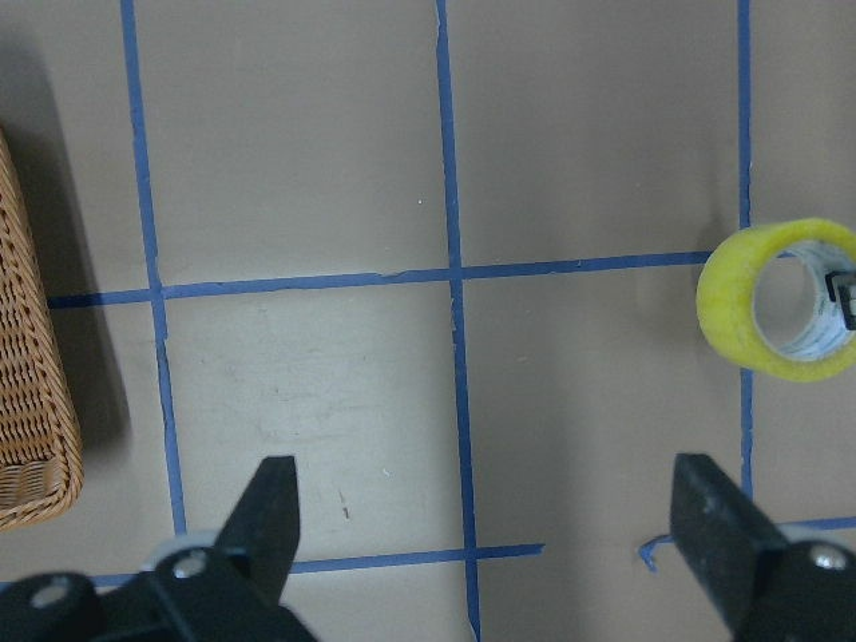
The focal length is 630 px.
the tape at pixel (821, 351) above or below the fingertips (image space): above
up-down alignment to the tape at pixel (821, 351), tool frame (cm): down 4.7
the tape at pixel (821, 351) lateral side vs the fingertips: right
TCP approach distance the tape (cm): 30.2
